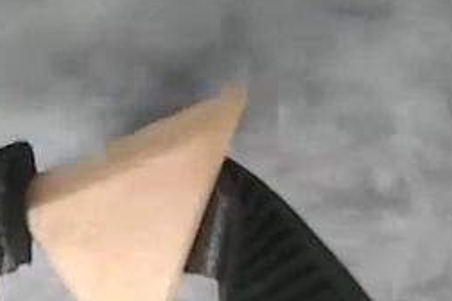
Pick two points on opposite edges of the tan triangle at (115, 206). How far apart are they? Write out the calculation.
Actual span ≈ 2.4 cm
Opposite edges: (36, 177), (194, 236)
Span in pixels = √((194 - 36)² + (236 - 177)²) = 169 px
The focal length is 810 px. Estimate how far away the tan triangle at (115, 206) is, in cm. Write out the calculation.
Depth = focal length × actual span / span in pixels = 810 × 2.4 / 169 = 11.5 cm
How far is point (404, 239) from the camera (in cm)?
14.0
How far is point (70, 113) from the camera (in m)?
0.136
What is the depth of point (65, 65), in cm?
13.2
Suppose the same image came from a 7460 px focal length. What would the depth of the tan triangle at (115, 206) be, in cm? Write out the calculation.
Depth = focal length × actual span / span in pixels = 7460 × 2.4 / 169 = 105.9 cm
